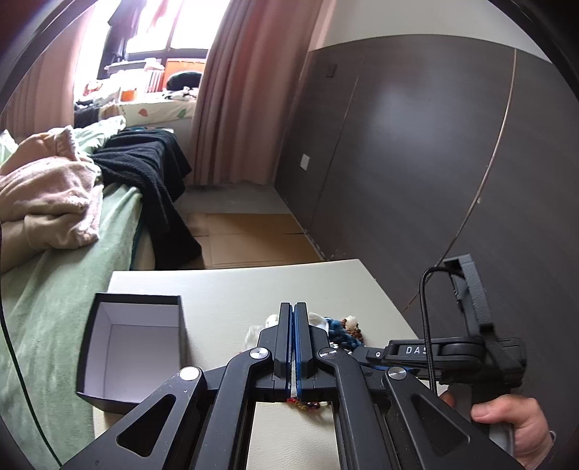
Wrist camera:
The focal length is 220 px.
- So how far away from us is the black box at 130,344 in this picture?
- 0.187 m
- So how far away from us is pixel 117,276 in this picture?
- 0.251 m
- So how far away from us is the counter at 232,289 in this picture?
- 0.300 m
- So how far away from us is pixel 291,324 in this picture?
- 0.108 m
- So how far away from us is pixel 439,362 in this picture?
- 0.115 m
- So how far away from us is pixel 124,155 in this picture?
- 0.486 m
